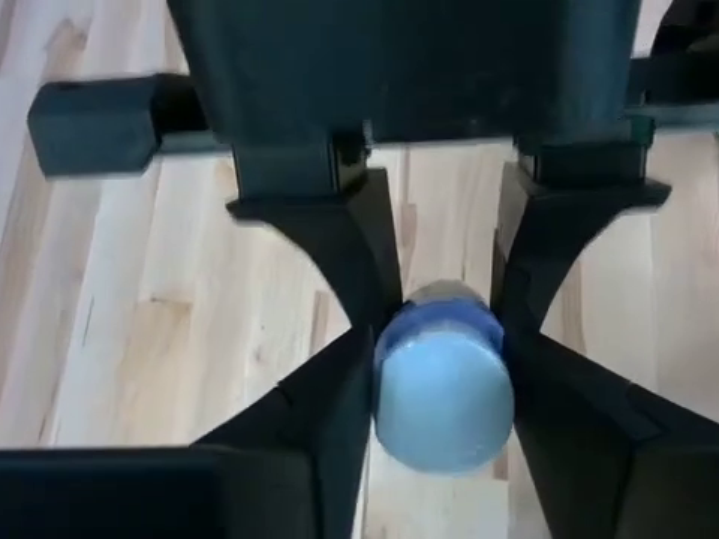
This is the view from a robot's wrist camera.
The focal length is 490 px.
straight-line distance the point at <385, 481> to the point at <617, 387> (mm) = 256
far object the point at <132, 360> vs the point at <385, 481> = point at <132, 360>
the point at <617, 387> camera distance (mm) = 72
